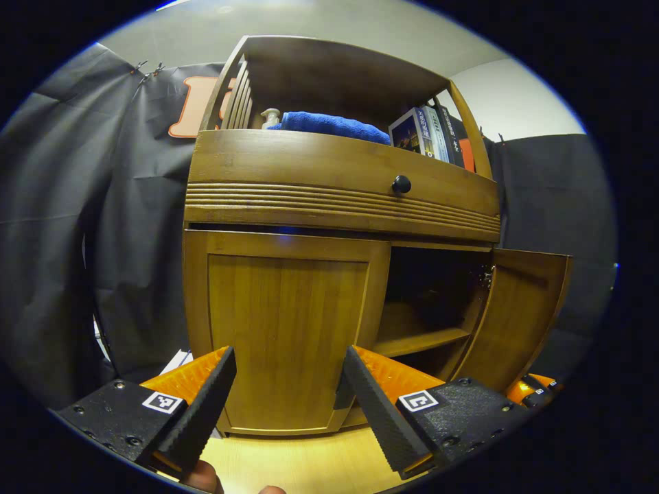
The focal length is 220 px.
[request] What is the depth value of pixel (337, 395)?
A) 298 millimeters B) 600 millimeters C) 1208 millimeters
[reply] A) 298 millimeters
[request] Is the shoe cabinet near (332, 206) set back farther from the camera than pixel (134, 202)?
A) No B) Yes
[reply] A) No
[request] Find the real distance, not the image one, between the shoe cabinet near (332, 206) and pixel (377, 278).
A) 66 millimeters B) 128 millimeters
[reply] B) 128 millimeters
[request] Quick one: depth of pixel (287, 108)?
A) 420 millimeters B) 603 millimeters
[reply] B) 603 millimeters
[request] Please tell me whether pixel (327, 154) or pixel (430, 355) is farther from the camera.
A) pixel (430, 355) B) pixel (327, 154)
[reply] A) pixel (430, 355)
